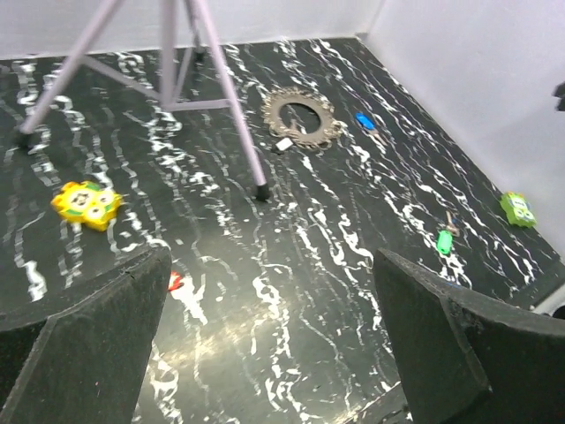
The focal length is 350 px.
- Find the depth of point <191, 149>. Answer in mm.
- 559 mm
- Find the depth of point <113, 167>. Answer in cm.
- 50.3 cm
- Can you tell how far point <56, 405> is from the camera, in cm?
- 7.4 cm
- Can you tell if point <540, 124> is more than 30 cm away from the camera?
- Yes
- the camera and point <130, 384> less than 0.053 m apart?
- No
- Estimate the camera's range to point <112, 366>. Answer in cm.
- 9.7 cm
